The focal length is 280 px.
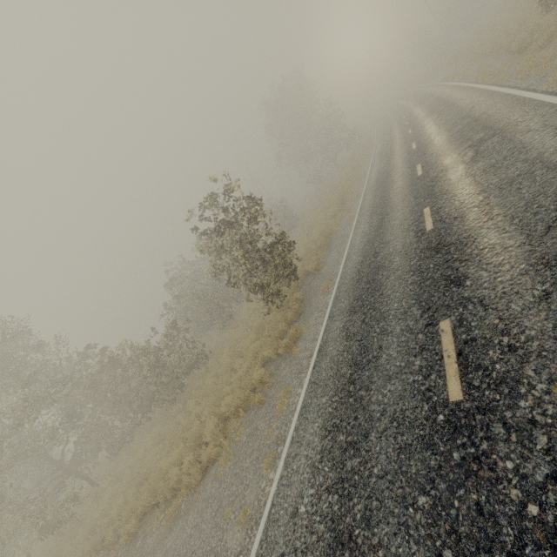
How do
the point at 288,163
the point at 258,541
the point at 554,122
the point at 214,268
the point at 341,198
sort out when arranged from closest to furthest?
1. the point at 258,541
2. the point at 554,122
3. the point at 214,268
4. the point at 341,198
5. the point at 288,163

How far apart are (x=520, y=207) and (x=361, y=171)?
22.3m

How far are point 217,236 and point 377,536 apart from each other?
916 centimetres

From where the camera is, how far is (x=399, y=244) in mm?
8125

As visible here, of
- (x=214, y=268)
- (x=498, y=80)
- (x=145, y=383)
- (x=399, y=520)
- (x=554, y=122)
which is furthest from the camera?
(x=145, y=383)

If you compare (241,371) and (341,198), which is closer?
(241,371)

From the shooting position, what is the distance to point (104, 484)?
49.2 ft

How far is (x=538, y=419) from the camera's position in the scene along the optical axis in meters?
2.83

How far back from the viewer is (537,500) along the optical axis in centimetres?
244

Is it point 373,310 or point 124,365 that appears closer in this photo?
point 373,310

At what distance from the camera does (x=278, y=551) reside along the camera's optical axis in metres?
4.17

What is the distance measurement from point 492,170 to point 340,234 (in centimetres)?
847

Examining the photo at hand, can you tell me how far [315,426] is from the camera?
5.47 metres

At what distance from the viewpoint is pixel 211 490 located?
721 centimetres

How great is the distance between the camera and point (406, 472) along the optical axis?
347cm

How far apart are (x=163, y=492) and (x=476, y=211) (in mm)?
12071

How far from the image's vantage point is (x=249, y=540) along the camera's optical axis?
499cm

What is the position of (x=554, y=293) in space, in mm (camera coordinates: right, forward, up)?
(3587, 3615, -198)

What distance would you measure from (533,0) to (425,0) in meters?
32.3

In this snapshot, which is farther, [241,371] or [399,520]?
[241,371]

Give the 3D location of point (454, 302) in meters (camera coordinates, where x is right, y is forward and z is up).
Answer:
(3.06, 4.83, -0.42)
